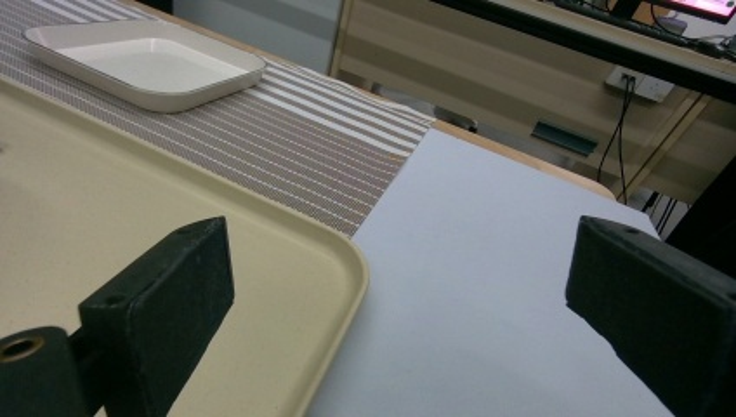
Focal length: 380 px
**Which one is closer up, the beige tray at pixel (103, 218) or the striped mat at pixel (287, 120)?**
The beige tray, by the look of it.

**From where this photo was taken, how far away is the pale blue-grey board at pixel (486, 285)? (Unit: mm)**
The camera is 223 mm from the pale blue-grey board at pixel (486, 285).

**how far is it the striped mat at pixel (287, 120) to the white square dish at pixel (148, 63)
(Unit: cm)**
They're about 14.6 cm apart.

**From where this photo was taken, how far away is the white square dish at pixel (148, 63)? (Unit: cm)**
34.6 cm, roughly.

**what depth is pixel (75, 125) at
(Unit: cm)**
Roughly 23.0 cm.

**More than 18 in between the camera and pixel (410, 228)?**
No.

